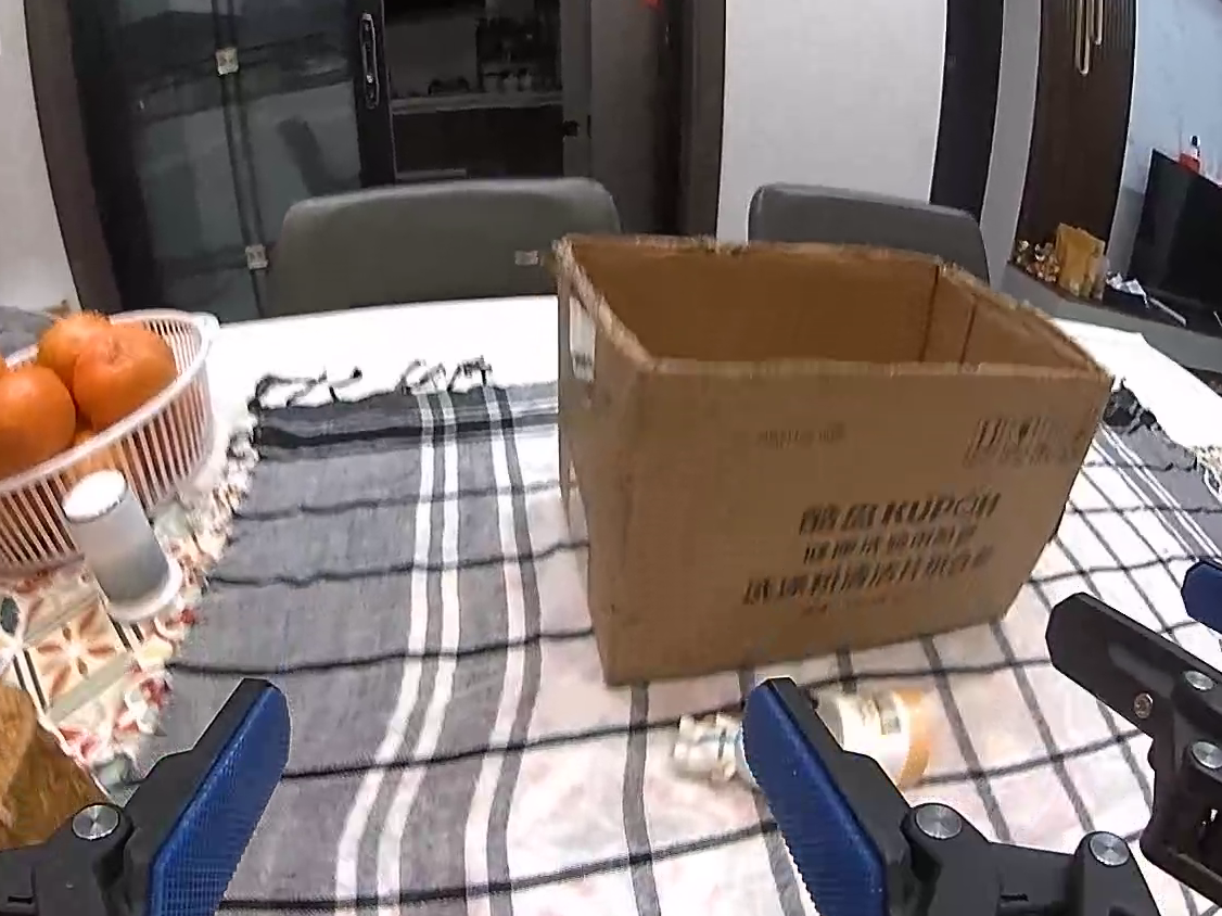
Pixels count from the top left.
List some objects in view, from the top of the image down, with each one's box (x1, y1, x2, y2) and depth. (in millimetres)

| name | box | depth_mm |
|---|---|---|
| gray chair | [265, 178, 620, 315] | 639 |
| gray chair | [748, 183, 991, 283] | 669 |
| brown cardboard box | [558, 238, 1110, 683] | 206 |
| orange fruit | [37, 311, 112, 387] | 350 |
| orange fruit | [73, 323, 178, 430] | 336 |
| white cylindrical container | [62, 470, 180, 622] | 295 |

